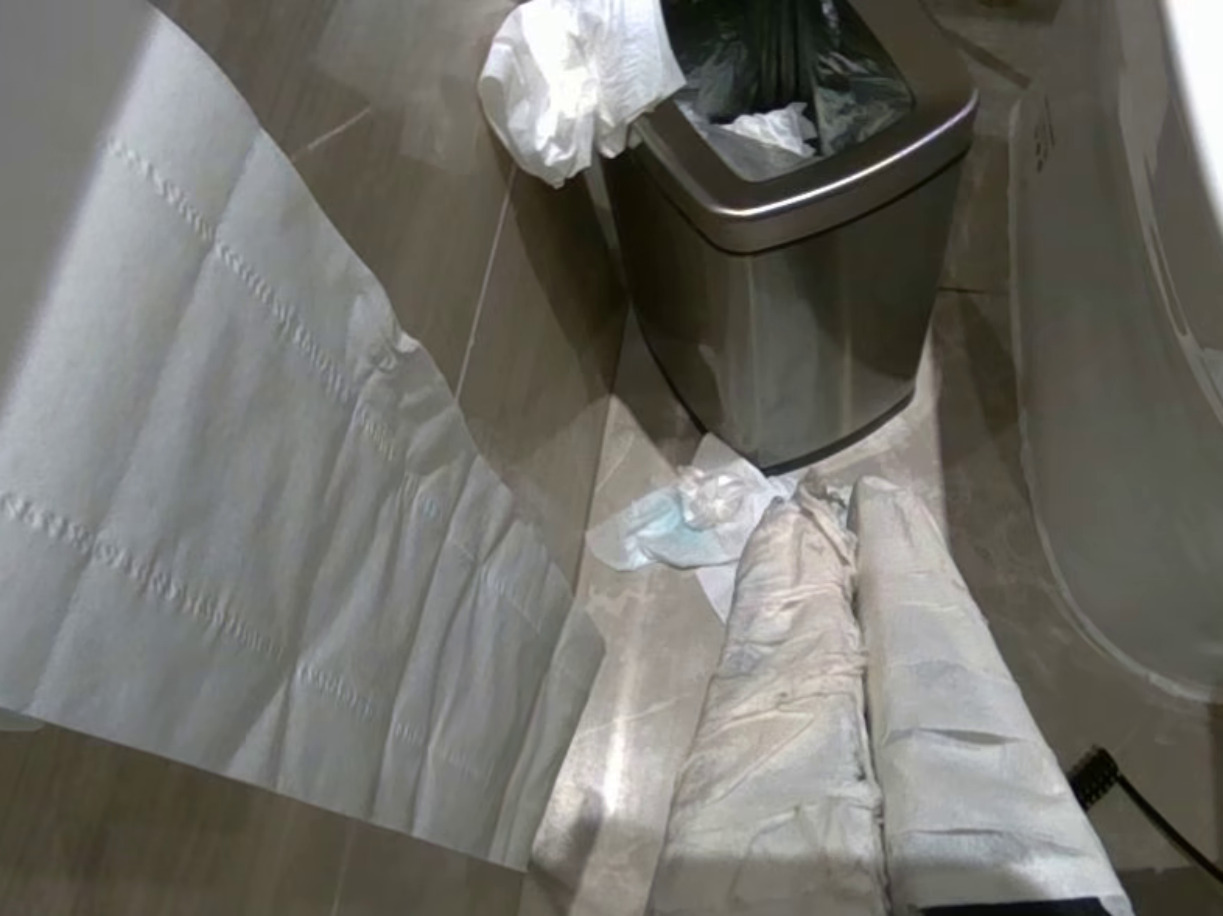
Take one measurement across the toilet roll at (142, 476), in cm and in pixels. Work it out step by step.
Actual span ≈ 10.5 cm
Endpoints: (82, 730), (234, 90)
Span in the image = √((234 − 82)² + (730 − 90)²) = 658 px
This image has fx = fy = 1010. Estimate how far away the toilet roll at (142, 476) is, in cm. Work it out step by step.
Depth = focal length × actual span / span in the image = 1010 × 10.5 / 658 = 16.1 cm
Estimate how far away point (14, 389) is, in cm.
13.1
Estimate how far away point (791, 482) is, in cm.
80.9
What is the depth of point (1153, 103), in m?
0.41
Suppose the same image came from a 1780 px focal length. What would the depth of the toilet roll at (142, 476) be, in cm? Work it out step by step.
Depth = focal length × actual span / span in the image = 1780 × 10.5 / 658 = 28.4 cm
